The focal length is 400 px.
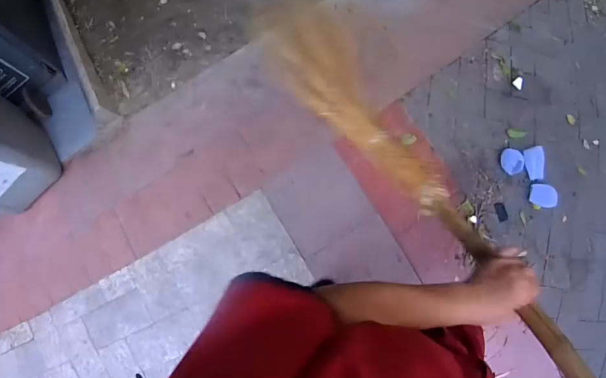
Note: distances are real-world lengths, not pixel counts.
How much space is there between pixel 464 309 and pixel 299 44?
0.933 meters

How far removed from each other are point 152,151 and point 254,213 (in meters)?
0.504

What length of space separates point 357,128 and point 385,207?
0.559 m

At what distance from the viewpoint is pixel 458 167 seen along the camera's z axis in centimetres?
136.8

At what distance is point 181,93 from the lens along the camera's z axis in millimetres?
1564

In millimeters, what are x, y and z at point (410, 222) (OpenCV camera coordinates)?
(371, 120, 1335)

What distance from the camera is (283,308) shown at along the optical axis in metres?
0.331

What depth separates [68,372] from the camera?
4.554 feet

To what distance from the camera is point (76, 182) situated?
5.048ft

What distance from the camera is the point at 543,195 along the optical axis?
1.317 m

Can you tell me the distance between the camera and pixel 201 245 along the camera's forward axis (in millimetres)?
1416

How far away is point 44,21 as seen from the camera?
1683mm

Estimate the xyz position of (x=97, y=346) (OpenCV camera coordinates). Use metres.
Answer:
(-0.809, 0.683, 1.395)

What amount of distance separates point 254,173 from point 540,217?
112.3cm

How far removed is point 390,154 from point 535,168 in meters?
0.947

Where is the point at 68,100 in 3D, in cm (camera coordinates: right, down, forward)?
(-104.5, -38.5, 153.5)

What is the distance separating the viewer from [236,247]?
1.406 metres
